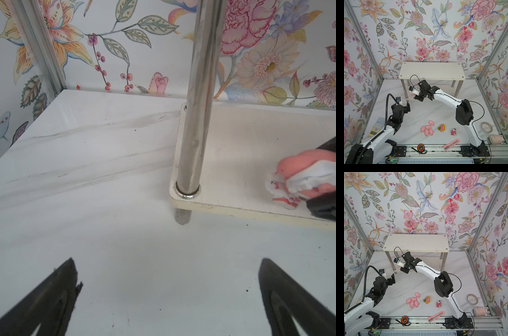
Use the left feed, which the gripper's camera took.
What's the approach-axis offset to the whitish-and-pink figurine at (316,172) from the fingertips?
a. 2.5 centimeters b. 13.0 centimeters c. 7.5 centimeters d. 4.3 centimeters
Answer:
d. 4.3 centimeters
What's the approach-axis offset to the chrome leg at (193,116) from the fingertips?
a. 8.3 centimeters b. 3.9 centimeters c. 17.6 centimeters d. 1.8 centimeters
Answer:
a. 8.3 centimeters
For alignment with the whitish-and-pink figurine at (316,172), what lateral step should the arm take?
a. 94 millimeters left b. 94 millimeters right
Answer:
b. 94 millimeters right
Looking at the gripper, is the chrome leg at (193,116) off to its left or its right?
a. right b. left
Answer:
a. right
